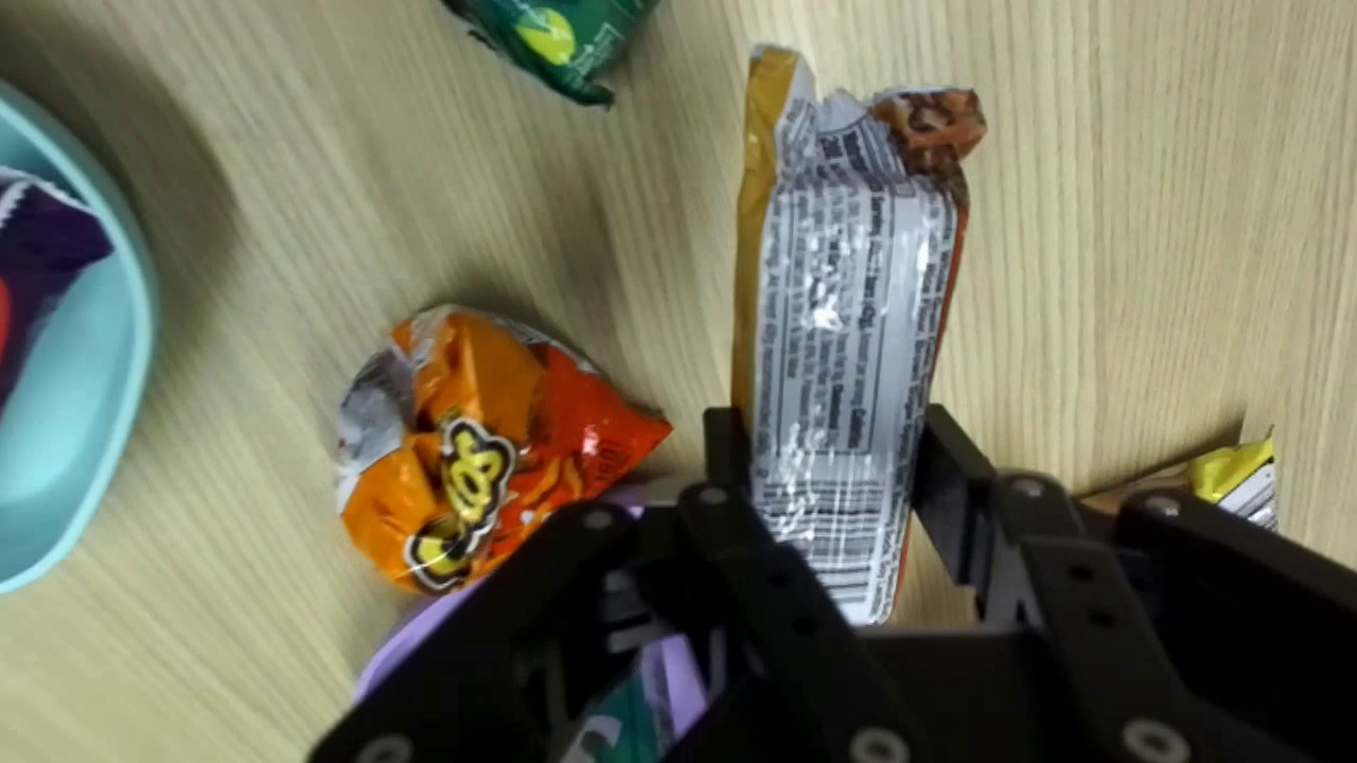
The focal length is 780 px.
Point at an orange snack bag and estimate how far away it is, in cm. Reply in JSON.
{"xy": [477, 457], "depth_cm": 20.7}
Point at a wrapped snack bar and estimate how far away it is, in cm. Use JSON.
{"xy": [848, 286], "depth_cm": 13.8}
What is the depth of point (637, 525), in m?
0.125
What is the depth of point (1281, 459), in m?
0.329
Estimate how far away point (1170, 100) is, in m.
0.240
